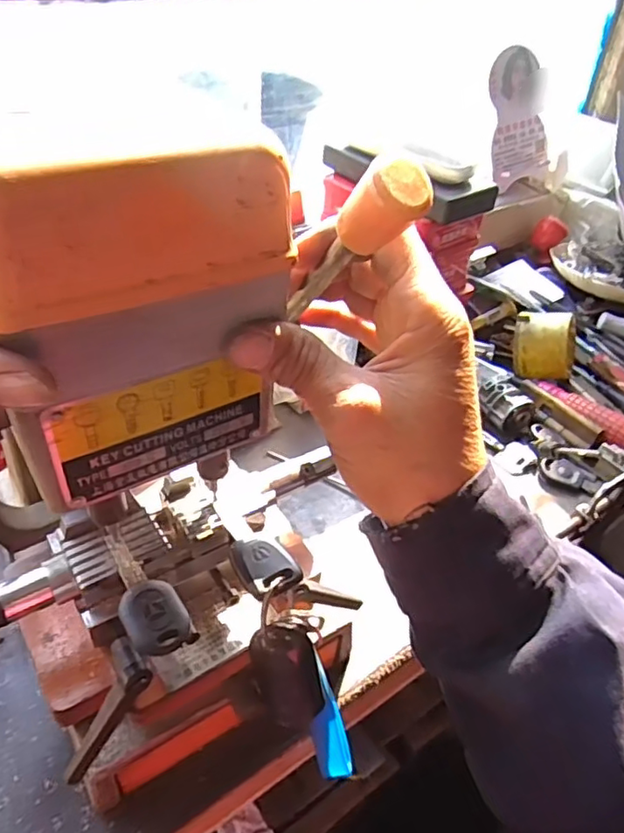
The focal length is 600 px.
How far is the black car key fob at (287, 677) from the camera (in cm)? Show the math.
Edge pixels: (277, 624), (300, 732)
Real size ≈ 5.5 cm
Size in the image = √((300 − 277)² + (732 − 624)²) = 110 px
Depth = focal length × real size ÷ size in the image = 600 × 5.5 ÷ 110 = 30.0 cm
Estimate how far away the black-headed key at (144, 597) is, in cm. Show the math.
Edge pixels: (106, 528), (172, 651)
Real size ≈ 6.2 cm
Size in the image = √((172 − 106)² + (651 − 528)²) = 140 px
Depth = focal length × real size ÷ size in the image = 600 × 6.2 ÷ 140 = 26.6 cm
